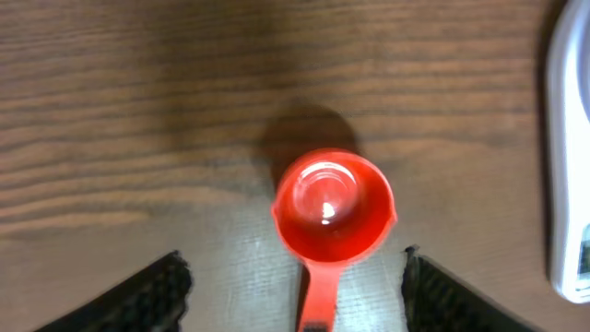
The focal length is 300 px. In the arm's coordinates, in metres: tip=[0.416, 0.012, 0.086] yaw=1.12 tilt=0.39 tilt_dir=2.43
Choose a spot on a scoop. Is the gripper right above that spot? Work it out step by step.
Scoop: at (333, 210)
Where the gripper would land: (282, 220)
Gap right in the picture: about 0.033 m
Gap up in the picture: about -0.001 m
Picture right, in the arm's axes = (cos(yaw), sin(yaw)) = (cos(1.12), sin(1.12)) = (0.436, 0.900)
Picture up, in the arm's axes = (-sin(yaw), cos(yaw)) = (-0.900, 0.436)
Move = gap right * picture right + gap up * picture up = 0.033 * (0.436, 0.900) + (-0.001) * (-0.900, 0.436) = (0.015, 0.029) m
Target = tip + move = (0.416, 0.012) + (0.015, 0.029) = (0.431, 0.041) m
Length of the move = sqrt(0.015^2 + 0.029^2) = 0.033 m
Lined up (within 0.02 m)? 0.033 >= 0.02, so no
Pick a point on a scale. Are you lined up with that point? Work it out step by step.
Scale: at (568, 69)
Where the gripper would land: (282, 220)
Gap right in the picture: about 0.166 m
Gap up in the picture: about 0.086 m
Picture right, in the arm's axes = (cos(yaw), sin(yaw)) = (cos(1.12), sin(1.12)) = (0.436, 0.900)
Picture up, in the arm's axes = (-sin(yaw), cos(yaw)) = (-0.900, 0.436)
Move = gap right * picture right + gap up * picture up = 0.166 * (0.436, 0.900) + 0.086 * (-0.900, 0.436) = (-0.005, 0.187) m
Target = tip + move = (0.416, 0.012) + (-0.005, 0.187) = (0.411, 0.199) m
Length of the move = sqrt((-0.005)^2 + 0.187^2) = 0.187 m
Lined up (within 0.02 m)? 0.187 >= 0.02, so no
